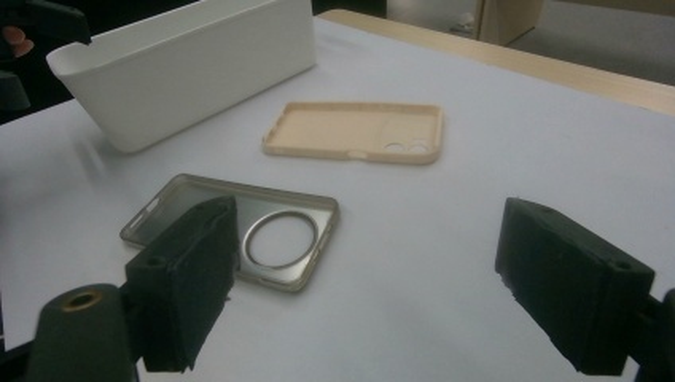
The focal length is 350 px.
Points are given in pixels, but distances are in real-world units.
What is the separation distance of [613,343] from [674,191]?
25.7 centimetres

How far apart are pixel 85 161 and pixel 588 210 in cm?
46.6

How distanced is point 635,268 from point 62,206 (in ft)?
1.325

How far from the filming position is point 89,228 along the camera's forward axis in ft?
0.966

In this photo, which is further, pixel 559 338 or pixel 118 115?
pixel 118 115

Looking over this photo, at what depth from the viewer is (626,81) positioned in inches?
14.95

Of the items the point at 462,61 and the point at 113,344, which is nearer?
the point at 113,344

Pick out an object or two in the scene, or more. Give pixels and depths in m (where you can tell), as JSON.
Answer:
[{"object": "beige case", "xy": [355, 132], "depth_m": 0.340}, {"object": "bin", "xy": [191, 67], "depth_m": 0.353}, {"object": "clear case", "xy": [263, 228]}]

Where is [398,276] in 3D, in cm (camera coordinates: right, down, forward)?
(4.0, 5.5, 22.5)

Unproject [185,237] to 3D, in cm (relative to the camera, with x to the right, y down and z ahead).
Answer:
(-3.2, 1.0, 7.3)

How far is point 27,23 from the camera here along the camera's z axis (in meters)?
0.266

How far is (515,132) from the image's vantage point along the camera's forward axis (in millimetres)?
312

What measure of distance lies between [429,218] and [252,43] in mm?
276

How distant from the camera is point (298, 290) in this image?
0.744 feet

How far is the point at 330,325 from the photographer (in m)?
0.207

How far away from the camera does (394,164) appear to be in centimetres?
30.2

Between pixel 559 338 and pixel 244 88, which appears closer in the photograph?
pixel 559 338

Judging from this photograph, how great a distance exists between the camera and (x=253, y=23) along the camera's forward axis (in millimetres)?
372
